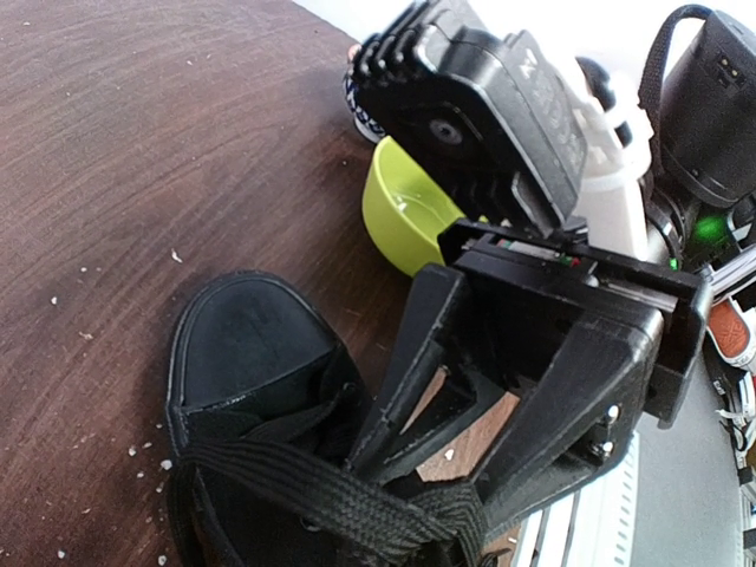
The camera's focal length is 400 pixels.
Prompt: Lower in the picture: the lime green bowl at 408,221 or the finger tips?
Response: The finger tips.

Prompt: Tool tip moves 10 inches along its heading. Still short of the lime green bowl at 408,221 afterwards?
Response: Nope.

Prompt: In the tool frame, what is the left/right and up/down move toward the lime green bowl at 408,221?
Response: Right 0.3 inches and up 1.5 inches.

